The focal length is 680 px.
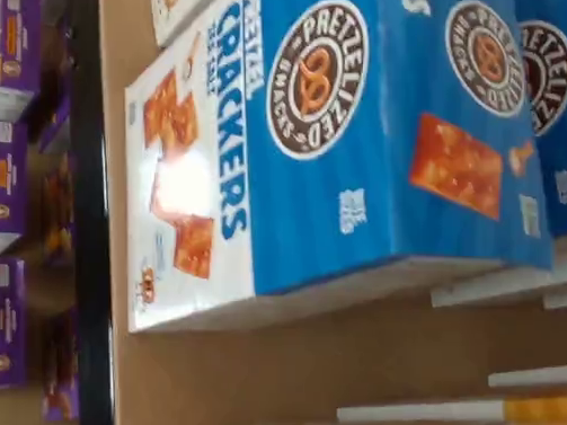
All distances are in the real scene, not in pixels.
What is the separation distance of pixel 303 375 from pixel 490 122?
239 mm

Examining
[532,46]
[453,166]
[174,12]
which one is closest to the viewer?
[453,166]

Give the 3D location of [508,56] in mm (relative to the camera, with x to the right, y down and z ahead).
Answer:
(78, -54, 238)

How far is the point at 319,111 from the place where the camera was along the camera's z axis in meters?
0.235

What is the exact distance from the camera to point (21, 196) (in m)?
0.804

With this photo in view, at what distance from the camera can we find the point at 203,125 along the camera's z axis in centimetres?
30.4

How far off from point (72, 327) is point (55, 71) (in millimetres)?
361

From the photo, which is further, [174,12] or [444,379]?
[444,379]

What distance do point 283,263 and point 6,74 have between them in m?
0.704

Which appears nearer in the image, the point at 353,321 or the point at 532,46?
the point at 532,46

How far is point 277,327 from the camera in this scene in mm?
413

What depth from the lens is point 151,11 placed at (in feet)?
1.395

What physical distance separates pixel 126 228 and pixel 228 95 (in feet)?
0.396

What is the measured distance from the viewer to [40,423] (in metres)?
0.938

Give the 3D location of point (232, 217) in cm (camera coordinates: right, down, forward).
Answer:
(-2.0, 0.2, 27.3)

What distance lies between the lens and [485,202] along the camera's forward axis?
0.209 metres

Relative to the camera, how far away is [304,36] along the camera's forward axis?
248 mm

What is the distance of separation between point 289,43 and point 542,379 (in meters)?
0.294

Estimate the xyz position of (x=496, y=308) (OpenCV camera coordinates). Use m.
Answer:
(0.164, 0.074, 0.522)

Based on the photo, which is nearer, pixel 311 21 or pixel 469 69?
pixel 469 69

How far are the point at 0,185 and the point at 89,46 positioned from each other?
1.395 ft

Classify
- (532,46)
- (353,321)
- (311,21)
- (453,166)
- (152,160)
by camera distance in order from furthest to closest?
1. (353,321)
2. (152,160)
3. (532,46)
4. (311,21)
5. (453,166)

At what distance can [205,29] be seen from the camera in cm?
31.6
